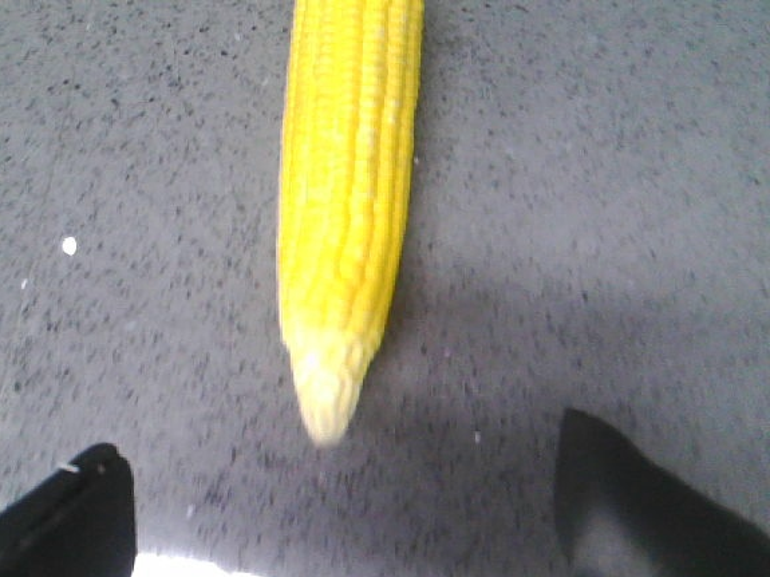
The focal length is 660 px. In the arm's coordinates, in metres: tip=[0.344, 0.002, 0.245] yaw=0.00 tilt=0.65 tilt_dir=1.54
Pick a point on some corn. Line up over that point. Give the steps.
Corn: pixel (355, 47)
Going straight down, the gripper lands at: (346, 495)
Offset right in the image ≈ 0.007 m
Offset up in the image ≈ 0.149 m
Image right, in the arm's axes = (cos(yaw), sin(yaw)) = (cos(0.00), sin(0.00)) = (1.000, 0.000)
Image up, in the arm's axes = (-sin(yaw), cos(yaw)) = (0.000, 1.000)
Move = offset right × image right + offset up × image up = 0.007 × (1.000, 0.000) + 0.149 × (0.000, 1.000) = (0.007, 0.149) m
Target = tip + move = (0.344, 0.002) + (0.007, 0.149) = (0.351, 0.151) m
Length of the move = √(0.007² + 0.149²) = 0.149 m
Lined up before the move (within 0.02 m)? 0.149 ≥ 0.02, so no
